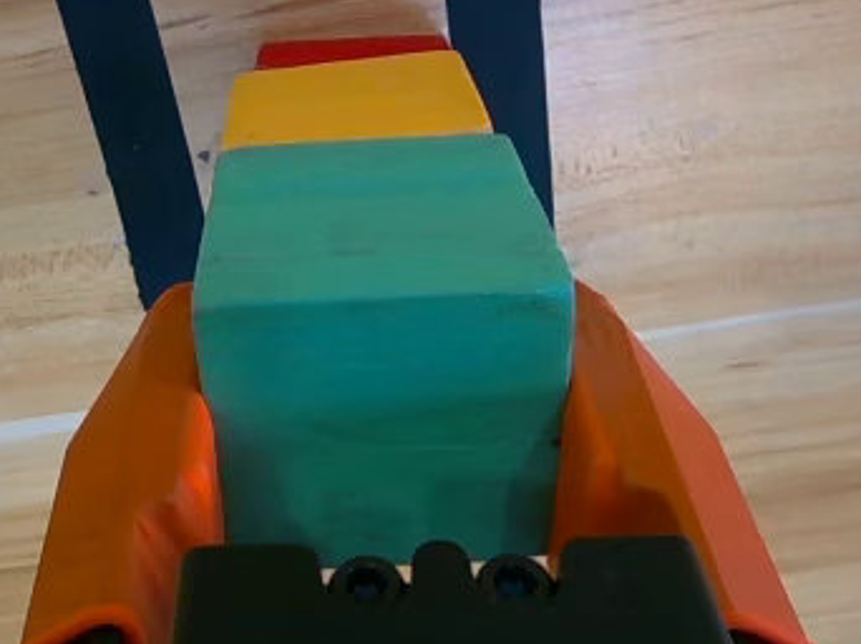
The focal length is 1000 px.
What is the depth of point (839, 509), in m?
0.276
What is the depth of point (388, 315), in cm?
11.7
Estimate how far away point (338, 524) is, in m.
0.132
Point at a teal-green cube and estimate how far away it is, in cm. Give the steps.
Location: (383, 283)
Edge pixels: (199, 360), (571, 341)
Apparent size = √((571 - 199)² + (360 - 341)²) = 372 px
Physical size ≈ 4.5 cm
Depth = focal length · physical size / apparent size = 1000 · 4.5 / 372 = 12.1 cm
